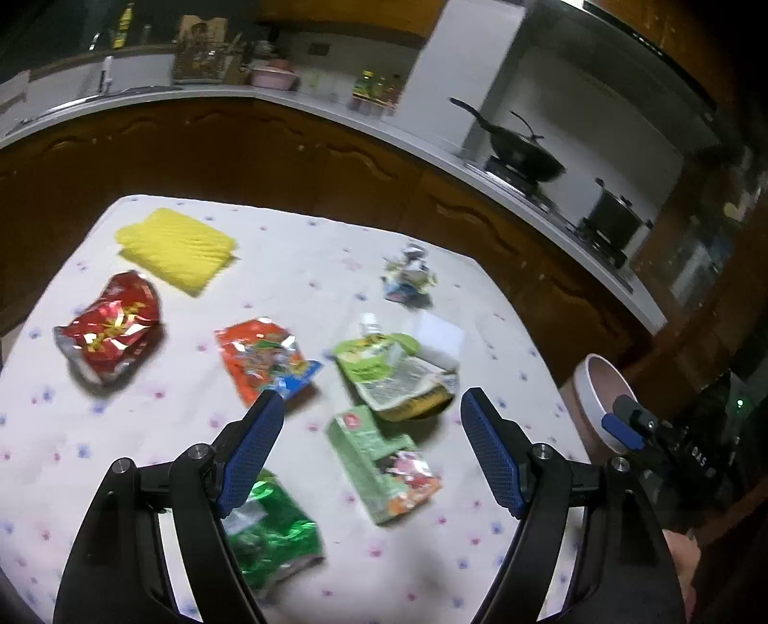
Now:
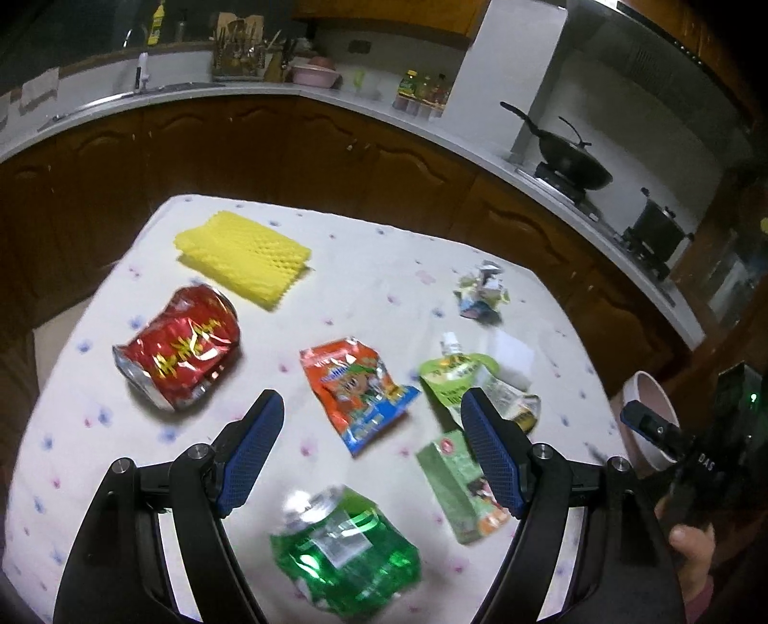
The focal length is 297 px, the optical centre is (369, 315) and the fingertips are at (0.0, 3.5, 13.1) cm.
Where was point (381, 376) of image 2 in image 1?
[291, 353]
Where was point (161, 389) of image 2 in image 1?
[90, 363]
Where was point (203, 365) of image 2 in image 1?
[126, 341]
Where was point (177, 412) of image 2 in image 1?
[105, 385]
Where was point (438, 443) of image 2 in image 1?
[341, 417]
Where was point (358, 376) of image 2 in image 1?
[263, 352]
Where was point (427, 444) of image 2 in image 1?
[331, 419]
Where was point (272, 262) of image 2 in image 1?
[200, 252]
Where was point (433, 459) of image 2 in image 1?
[339, 434]
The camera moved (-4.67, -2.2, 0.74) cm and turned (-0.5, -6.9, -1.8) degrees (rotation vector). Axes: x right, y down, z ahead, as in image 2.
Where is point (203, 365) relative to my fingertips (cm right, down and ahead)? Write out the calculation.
Same point in image 1: (126, 341)
Lens distortion: large, but it mostly cancels out here
Corrected for the turn = (126, 341) rotated by (0.5, 6.9, 1.8) degrees = (180, 330)
Shift in y = 330 − 365 = -35 px
Pixels from centre = 330 − 315 = 15 px
Depth = (focal length × move down − pixels from centre × move ahead) ÷ shift = (297 × (-2.2) − 15 × 0.74) ÷ (-35) = (-653.4 − 11.1) ÷ (-35) = -664.5 ÷ (-35) = 19.0 cm
Right of the camera ≈ -12.1 cm
Down from the camera ≈ 3.6 cm
Offset = (right, down, depth) − fingertips = (-12.1, 3.6, 19.0) − (0.0, 3.5, 13.1) = (-12.1, 0.1, 5.9) cm
Is that point where the fingertips would close? no
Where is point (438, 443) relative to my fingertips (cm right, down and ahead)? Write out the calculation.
Same point in image 1: (341, 417)
Lens distortion: too large to triangulate
Depth by eye ≈ 19.3 cm
Right of the camera ≈ 4.9 cm
Down from the camera ≈ 9.1 cm
Offset = (right, down, depth) − fingertips = (4.9, 9.1, 19.3) − (0.0, 3.5, 13.1) = (4.9, 5.6, 6.2) cm
Is that point where the fingertips would close? no
